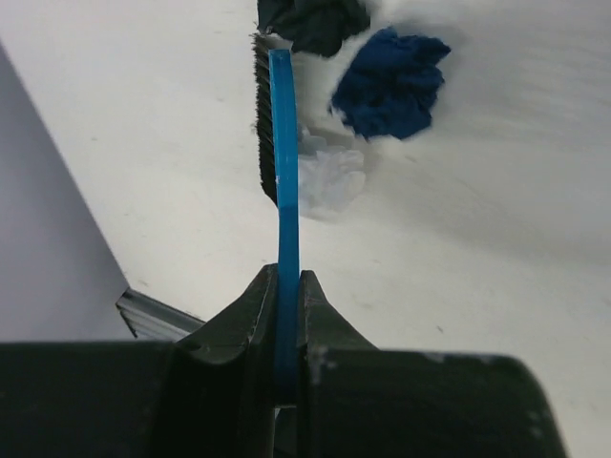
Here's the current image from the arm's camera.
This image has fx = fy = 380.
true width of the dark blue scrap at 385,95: 4.0 centimetres
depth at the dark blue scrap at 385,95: 15.8 centimetres
